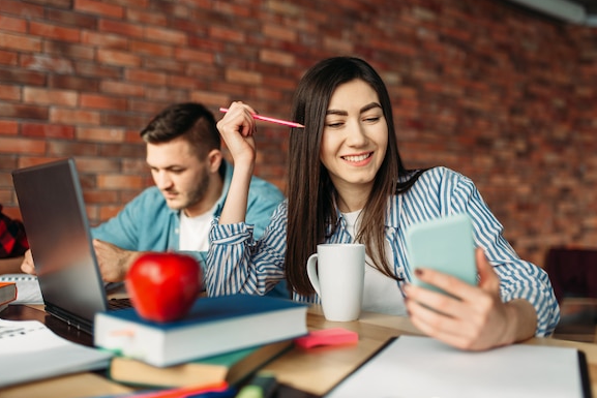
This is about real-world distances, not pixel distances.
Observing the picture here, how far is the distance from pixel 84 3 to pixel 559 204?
4316 mm

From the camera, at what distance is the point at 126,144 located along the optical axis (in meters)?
2.75

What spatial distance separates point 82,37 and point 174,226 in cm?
100

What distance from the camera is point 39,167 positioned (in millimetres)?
881

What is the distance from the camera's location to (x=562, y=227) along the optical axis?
17.3 feet

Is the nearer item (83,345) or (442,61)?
(83,345)

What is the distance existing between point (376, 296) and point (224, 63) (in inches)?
83.0

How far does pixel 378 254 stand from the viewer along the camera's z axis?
133cm

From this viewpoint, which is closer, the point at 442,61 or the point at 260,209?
the point at 260,209

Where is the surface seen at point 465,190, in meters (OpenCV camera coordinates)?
(0.37, -0.02, 1.29)

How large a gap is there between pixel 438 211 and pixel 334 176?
277 mm

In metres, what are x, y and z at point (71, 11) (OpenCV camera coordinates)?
(-0.99, -0.82, 2.55)

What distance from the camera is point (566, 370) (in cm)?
71

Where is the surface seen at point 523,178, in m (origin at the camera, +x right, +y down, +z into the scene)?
(1.88, -0.17, 4.96)

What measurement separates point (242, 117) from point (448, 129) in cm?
321

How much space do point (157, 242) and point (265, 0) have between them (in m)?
1.65

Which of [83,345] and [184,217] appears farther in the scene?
[184,217]

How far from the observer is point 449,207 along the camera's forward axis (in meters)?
1.31

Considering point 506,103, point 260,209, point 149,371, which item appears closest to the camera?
point 149,371

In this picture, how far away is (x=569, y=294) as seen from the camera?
14.1ft

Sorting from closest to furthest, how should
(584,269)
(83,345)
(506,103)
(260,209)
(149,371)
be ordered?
(149,371) < (83,345) < (260,209) < (584,269) < (506,103)

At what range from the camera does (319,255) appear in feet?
3.43

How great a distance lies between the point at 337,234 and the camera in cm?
142
